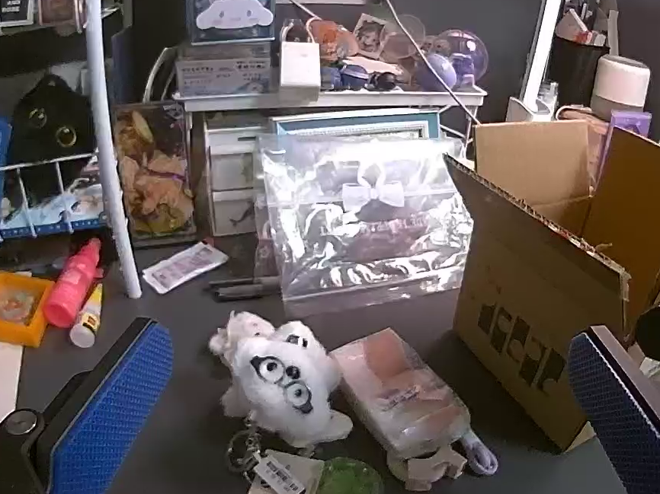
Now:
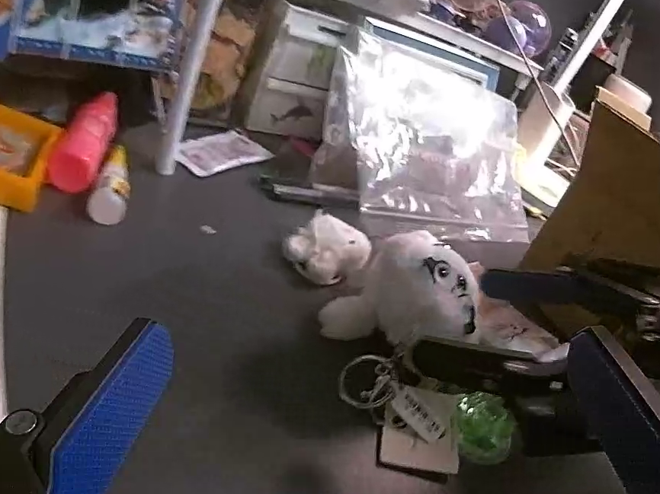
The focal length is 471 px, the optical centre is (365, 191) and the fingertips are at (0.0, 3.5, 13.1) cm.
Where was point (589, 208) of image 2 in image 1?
[492, 260]
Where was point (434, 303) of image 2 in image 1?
[260, 394]
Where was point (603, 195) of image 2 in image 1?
[496, 243]
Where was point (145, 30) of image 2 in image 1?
[84, 199]
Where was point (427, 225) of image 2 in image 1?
[366, 294]
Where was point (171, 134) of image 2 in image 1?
[127, 268]
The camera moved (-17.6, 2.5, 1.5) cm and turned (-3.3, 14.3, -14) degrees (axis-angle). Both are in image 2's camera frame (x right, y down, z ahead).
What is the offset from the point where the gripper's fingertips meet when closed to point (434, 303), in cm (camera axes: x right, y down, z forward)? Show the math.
In image 1: (260, 394)
Lens distortion: large, but it has little effect on this depth
With the camera's turn undone = (260, 394) rotated by (3.3, -14.3, 14) degrees = (83, 334)
Disparity in x = 83 − 434 = -351 px
Pixels from centre = 83 − 365 = -282 px
Depth = (focal length × move right − pixels from centre × move ahead) / disparity = (471 × (-17.6) − (-282) × 1.5) / (-351) = (-8289.6 − (-423)) / (-351) = -7866.6 / (-351) = 22.4 cm
Right of the camera ≈ 3.4 cm
Down from the camera ≈ 5.5 cm
Offset = (right, down, depth) − fingertips = (3.4, 5.5, 22.4) − (0.0, 3.5, 13.1) = (3.4, 2.0, 9.3) cm
If I closed now, would that point be between the fingertips? no
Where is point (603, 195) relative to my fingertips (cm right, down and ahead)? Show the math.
In image 1: (496, 243)
Lens distortion: too large to triangulate
Estimated depth ≈ 31.9 cm
Right of the camera ≈ 17.7 cm
Down from the camera ≈ 0.3 cm
Offset = (right, down, depth) − fingertips = (17.7, 0.3, 31.9) − (0.0, 3.5, 13.1) = (17.7, -3.2, 18.8) cm
If I closed now, would that point be between the fingertips? no
